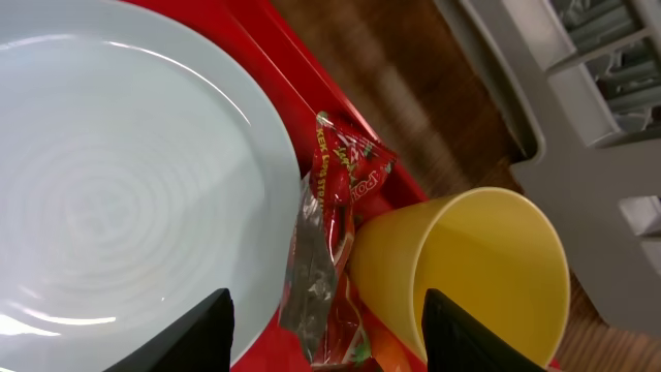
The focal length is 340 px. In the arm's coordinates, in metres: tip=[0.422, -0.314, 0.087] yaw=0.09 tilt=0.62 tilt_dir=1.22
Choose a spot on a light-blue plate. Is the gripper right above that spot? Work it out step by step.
Light-blue plate: at (114, 177)
Going straight down, the gripper lands at: (294, 276)
Gap right in the image ≈ -0.081 m
Gap up in the image ≈ 0.043 m
Image right, in the arm's axes = (cos(yaw), sin(yaw)) = (cos(0.09), sin(0.09)) = (0.996, 0.090)
Image up, in the arm's axes = (-sin(yaw), cos(yaw)) = (-0.090, 0.996)
Move = gap right × image right + gap up × image up = -0.081 × (0.996, 0.090) + 0.043 × (-0.090, 0.996) = (-0.085, 0.036) m
Target = tip + move = (0.422, -0.314) + (-0.085, 0.036) = (0.337, -0.278) m
Length of the move = √((-0.085)² + 0.036²) = 0.092 m
Lined up (within 0.02 m)? 0.092 ≥ 0.02, so no
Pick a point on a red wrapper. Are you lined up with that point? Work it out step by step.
Red wrapper: at (341, 196)
Going straight down, the gripper lands at: (294, 276)
Gap right in the image ≈ 0.018 m
Gap up in the image ≈ 0.035 m
Image right, in the arm's axes = (cos(yaw), sin(yaw)) = (cos(0.09), sin(0.09)) = (0.996, 0.090)
Image up, in the arm's axes = (-sin(yaw), cos(yaw)) = (-0.090, 0.996)
Move = gap right × image right + gap up × image up = 0.018 × (0.996, 0.090) + 0.035 × (-0.090, 0.996) = (0.015, 0.036) m
Target = tip + move = (0.422, -0.314) + (0.015, 0.036) = (0.437, -0.278) m
Length of the move = √(0.015² + 0.036²) = 0.039 m
Lined up (within 0.02 m)? 0.039 ≥ 0.02, so no
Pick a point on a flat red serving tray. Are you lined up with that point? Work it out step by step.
Flat red serving tray: at (294, 71)
Going straight down, the gripper lands at: (294, 276)
Gap right in the image ≈ 0.003 m
Gap up in the image ≈ 0.105 m
Image right, in the arm's axes = (cos(yaw), sin(yaw)) = (cos(0.09), sin(0.09)) = (0.996, 0.090)
Image up, in the arm's axes = (-sin(yaw), cos(yaw)) = (-0.090, 0.996)
Move = gap right × image right + gap up × image up = 0.003 × (0.996, 0.090) + 0.105 × (-0.090, 0.996) = (-0.006, 0.105) m
Target = tip + move = (0.422, -0.314) + (-0.006, 0.105) = (0.416, -0.209) m
Length of the move = √((-0.006)² + 0.105²) = 0.105 m
Lined up (within 0.02 m)? 0.105 ≥ 0.02, so no
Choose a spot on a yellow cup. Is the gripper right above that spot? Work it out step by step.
Yellow cup: at (485, 270)
Going straight down, the gripper lands at: (294, 276)
Gap right in the image ≈ 0.092 m
Gap up in the image ≈ 0.001 m
Image right, in the arm's axes = (cos(yaw), sin(yaw)) = (cos(0.09), sin(0.09)) = (0.996, 0.090)
Image up, in the arm's axes = (-sin(yaw), cos(yaw)) = (-0.090, 0.996)
Move = gap right × image right + gap up × image up = 0.092 × (0.996, 0.090) + 0.001 × (-0.090, 0.996) = (0.092, 0.009) m
Target = tip + move = (0.422, -0.314) + (0.092, 0.009) = (0.514, -0.305) m
Length of the move = √(0.092² + 0.009²) = 0.092 m
Lined up (within 0.02 m)? 0.092 ≥ 0.02, so no
